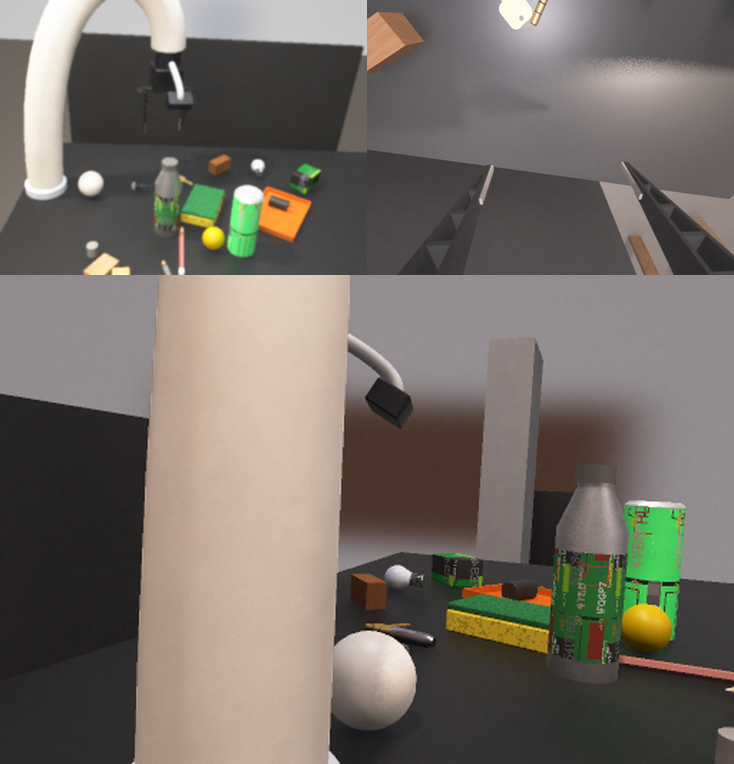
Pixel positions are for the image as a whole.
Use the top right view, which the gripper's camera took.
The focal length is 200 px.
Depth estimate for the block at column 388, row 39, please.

144 mm

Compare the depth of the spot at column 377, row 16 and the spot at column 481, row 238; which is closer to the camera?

the spot at column 377, row 16

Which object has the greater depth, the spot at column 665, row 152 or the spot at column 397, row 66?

the spot at column 665, row 152

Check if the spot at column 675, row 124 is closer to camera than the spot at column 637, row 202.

yes

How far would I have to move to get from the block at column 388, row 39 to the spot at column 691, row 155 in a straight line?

337 mm

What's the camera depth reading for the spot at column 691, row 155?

261 mm

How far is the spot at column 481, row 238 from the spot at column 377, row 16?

480 mm

